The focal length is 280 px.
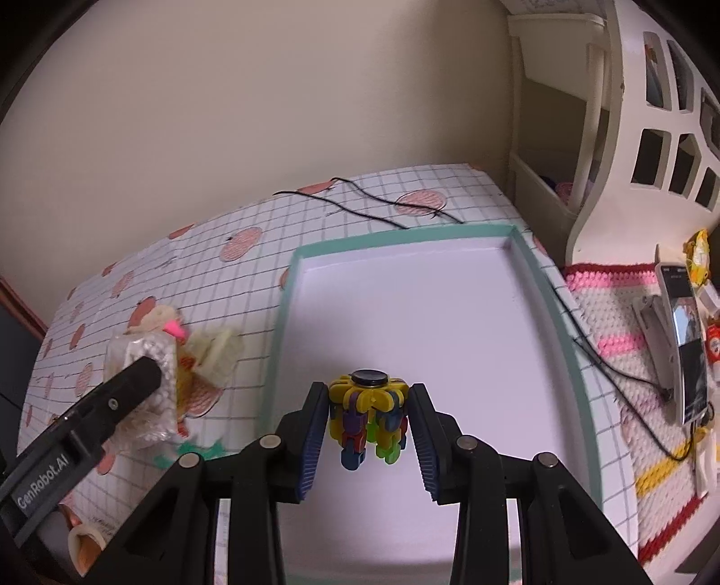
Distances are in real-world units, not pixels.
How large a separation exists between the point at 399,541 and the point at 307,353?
0.167 metres

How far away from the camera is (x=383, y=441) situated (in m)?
0.112

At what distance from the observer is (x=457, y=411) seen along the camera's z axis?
0.183 m

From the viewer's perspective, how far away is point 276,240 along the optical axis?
348mm

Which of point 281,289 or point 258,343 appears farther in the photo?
point 281,289

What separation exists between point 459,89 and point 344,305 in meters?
0.406

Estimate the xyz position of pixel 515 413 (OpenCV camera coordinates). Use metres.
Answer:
(0.111, 0.071, 0.173)

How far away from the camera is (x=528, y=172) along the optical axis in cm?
34.9

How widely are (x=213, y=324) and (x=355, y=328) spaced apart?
0.170 metres

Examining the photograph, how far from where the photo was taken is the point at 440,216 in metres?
0.319

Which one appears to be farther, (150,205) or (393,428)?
(150,205)

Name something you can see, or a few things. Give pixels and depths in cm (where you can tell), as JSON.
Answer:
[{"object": "phone", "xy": [686, 341]}, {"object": "black cable", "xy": [357, 212]}, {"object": "knitted mat", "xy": [630, 337]}, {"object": "teal-rimmed tray", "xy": [428, 314], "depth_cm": 23.4}, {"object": "white shelf", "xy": [608, 134]}, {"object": "colourful plastic block toy", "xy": [367, 413], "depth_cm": 11.1}]

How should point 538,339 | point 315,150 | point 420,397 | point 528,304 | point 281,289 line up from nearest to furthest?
point 420,397 → point 538,339 → point 528,304 → point 281,289 → point 315,150

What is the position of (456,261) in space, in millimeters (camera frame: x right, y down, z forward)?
(91, -56, 263)

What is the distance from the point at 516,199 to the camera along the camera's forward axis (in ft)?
1.467

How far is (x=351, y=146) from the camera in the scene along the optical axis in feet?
1.333

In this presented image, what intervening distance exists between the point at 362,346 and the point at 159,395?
0.158 metres

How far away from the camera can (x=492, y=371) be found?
195 mm
